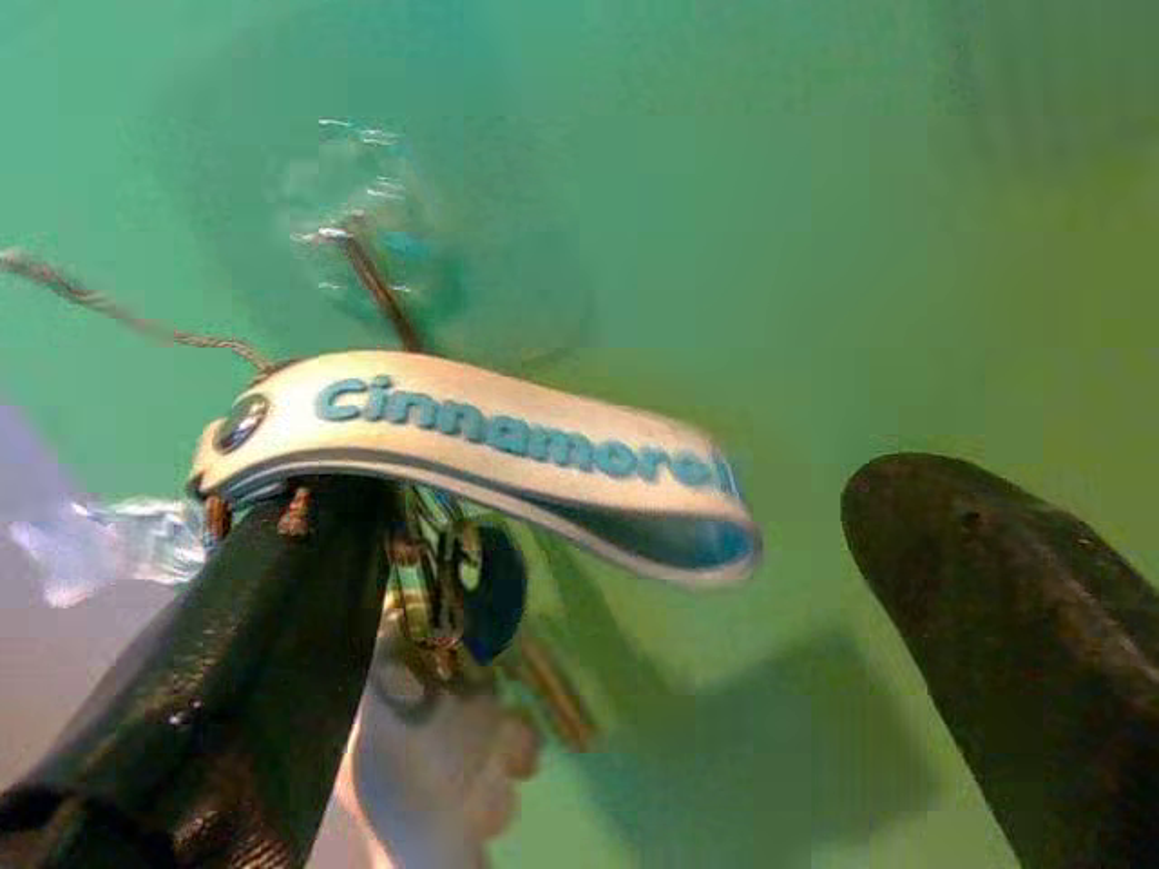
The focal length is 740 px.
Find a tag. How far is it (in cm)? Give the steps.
Position in the image: (638, 487)
Endpoints: (235, 412), (743, 504)
Apparent span = √((743 − 235)² + (504 − 412)²) = 516 px
Actual span ≈ 5.7 cm
Depth = focal length × actual span ÷ apparent span = 740 × 5.7 ÷ 516 = 8.2 cm
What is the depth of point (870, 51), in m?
0.077
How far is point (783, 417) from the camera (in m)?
0.099
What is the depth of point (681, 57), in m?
0.082
